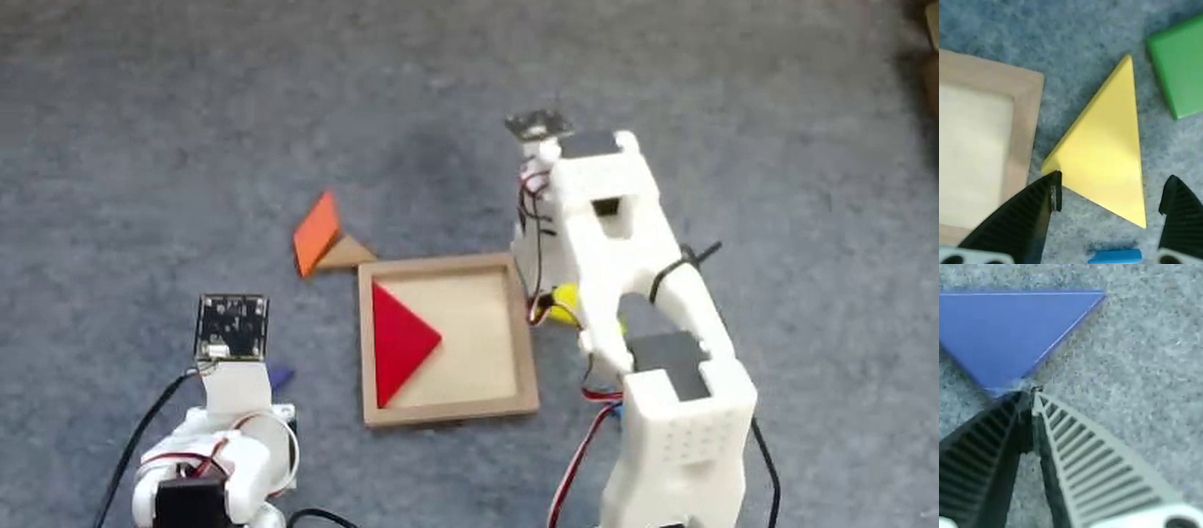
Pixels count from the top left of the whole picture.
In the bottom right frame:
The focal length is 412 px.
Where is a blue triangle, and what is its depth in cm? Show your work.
Location: (1000, 331)
Opposite edges: (1000, 291), (1001, 394)
Span in pixels = sqrt((1001 - 1000)**2 + (394 - 291)**2) = 103 px
Real span ~ 3.0 cm
Depth = focal length * real span / span in pixels = 412 * 3.0 / 103 = 12.0 cm
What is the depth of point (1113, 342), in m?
0.126
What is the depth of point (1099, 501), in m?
0.083
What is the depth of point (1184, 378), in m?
0.124
